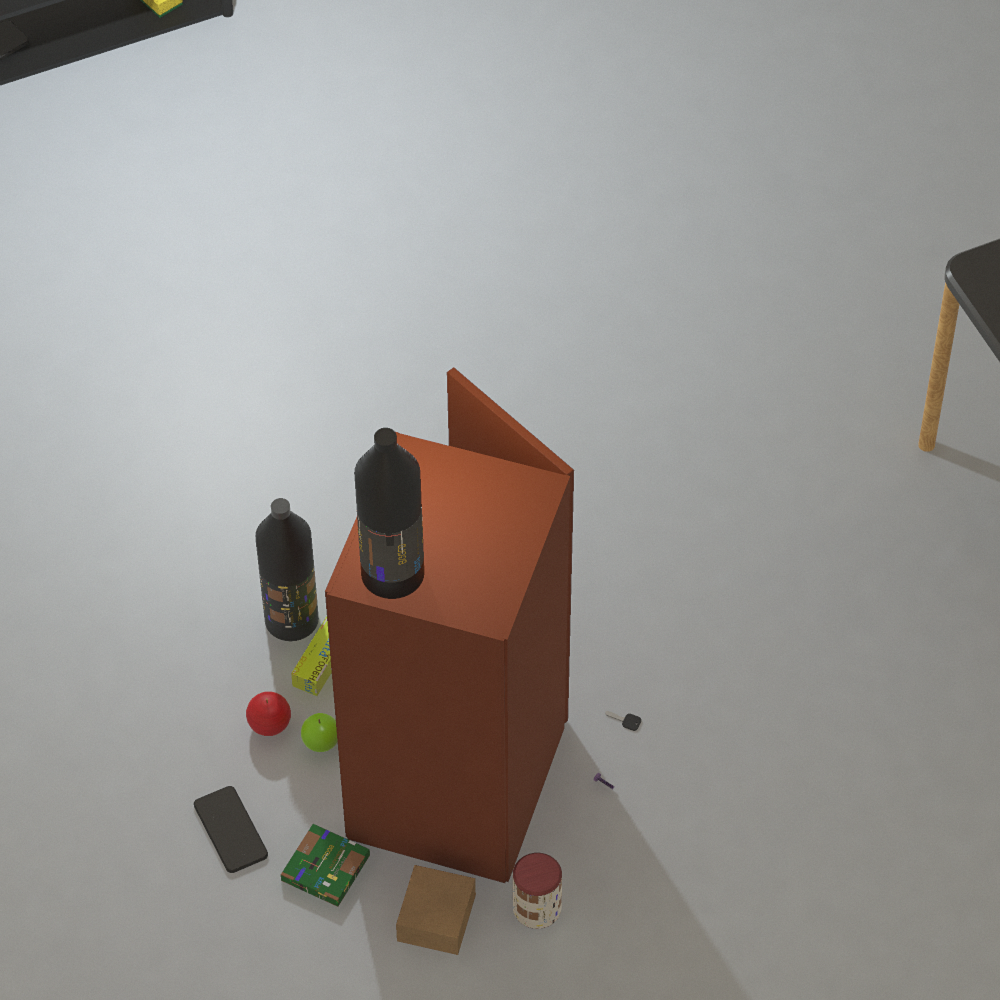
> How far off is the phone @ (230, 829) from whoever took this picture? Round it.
Its depth is about 5.0 metres.
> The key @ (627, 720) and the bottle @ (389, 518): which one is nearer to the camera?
The bottle, by the look of it.
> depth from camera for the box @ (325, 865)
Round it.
Roughly 4.9 metres from the viewpoint.
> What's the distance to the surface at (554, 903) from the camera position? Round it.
4.8 metres.
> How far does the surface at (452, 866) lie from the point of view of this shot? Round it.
About 4.9 metres.
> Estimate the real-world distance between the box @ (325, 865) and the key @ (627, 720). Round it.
Best guess: 0.5 metres.
